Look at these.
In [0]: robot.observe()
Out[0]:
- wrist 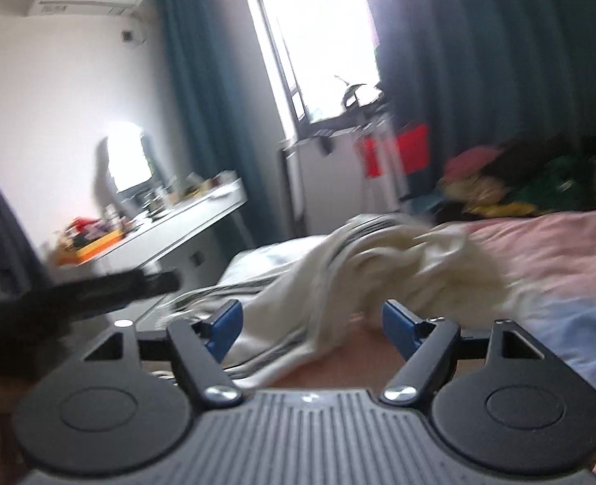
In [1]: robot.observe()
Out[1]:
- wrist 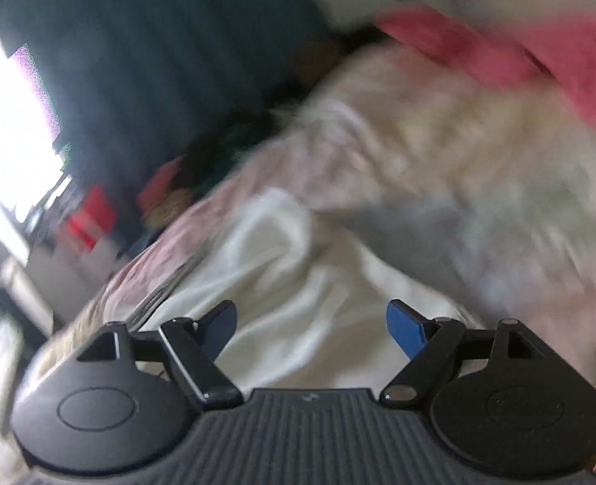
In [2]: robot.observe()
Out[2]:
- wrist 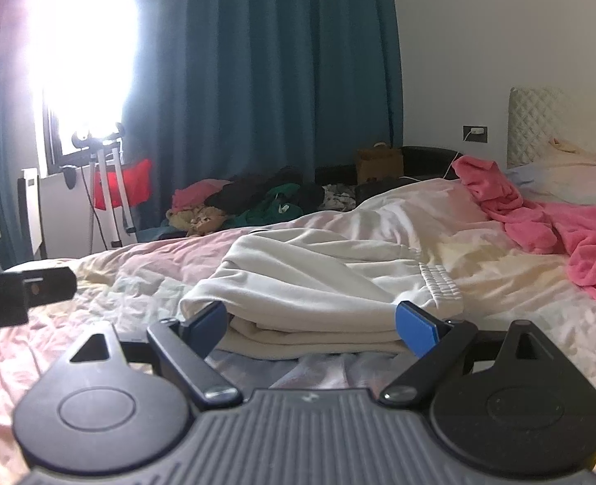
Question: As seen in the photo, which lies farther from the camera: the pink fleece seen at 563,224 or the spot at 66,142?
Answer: spot at 66,142

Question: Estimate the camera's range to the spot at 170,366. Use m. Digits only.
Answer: 0.07

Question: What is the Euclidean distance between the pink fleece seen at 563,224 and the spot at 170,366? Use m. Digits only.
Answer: 0.82

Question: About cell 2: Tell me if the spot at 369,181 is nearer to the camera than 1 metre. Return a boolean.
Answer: false

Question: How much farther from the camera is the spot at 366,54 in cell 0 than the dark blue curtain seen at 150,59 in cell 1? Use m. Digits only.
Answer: 0.33

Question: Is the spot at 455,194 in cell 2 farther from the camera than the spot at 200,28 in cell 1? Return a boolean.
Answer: false

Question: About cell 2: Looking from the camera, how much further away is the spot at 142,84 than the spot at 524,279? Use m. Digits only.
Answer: 0.96

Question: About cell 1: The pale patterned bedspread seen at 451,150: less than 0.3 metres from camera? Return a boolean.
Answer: false

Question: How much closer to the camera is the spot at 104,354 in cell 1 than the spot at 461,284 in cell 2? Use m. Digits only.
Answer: 0.41

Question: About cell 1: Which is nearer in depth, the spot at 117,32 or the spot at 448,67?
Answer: spot at 448,67

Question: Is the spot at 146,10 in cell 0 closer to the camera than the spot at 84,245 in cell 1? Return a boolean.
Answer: false

